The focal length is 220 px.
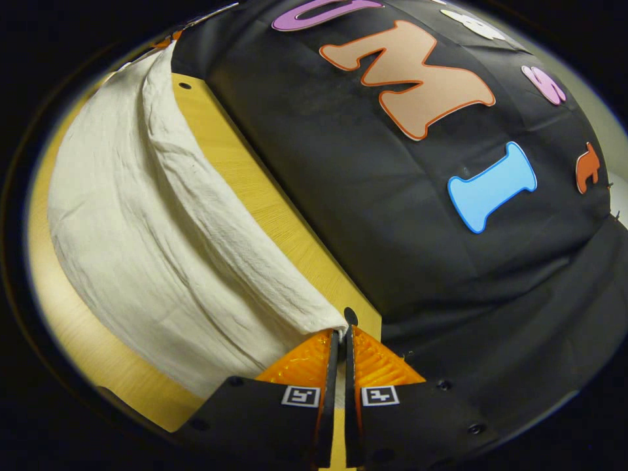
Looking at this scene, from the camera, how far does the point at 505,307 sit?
460 mm

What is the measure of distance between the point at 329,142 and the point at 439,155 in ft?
0.848

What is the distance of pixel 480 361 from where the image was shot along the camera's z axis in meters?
0.437

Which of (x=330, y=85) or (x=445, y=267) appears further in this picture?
(x=445, y=267)

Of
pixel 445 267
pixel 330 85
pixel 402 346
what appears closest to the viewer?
pixel 330 85

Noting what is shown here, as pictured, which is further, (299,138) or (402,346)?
(402,346)

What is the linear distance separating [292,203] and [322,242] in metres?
0.145

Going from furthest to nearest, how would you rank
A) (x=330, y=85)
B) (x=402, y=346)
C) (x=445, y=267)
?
1. (x=402, y=346)
2. (x=445, y=267)
3. (x=330, y=85)

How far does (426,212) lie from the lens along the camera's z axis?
436 millimetres

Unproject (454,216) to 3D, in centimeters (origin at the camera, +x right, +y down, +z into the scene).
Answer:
(33.1, -5.3, 42.0)

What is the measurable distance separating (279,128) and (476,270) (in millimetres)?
685

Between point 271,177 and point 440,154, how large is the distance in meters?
0.425

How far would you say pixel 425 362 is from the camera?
559 millimetres

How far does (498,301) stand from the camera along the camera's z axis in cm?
45.3

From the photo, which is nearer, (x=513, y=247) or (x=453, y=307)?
(x=513, y=247)

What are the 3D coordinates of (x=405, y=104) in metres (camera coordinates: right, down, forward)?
(0.192, -0.339, 0.354)

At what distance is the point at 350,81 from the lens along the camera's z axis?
36.5cm

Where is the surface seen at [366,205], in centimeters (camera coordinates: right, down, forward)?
(12.1, -7.9, 47.6)

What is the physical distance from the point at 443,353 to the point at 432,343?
3.20 inches

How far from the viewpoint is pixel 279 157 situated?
50.6 cm

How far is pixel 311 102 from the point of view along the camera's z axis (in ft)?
1.376

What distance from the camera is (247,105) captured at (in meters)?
0.468

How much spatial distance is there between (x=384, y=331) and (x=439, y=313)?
199mm
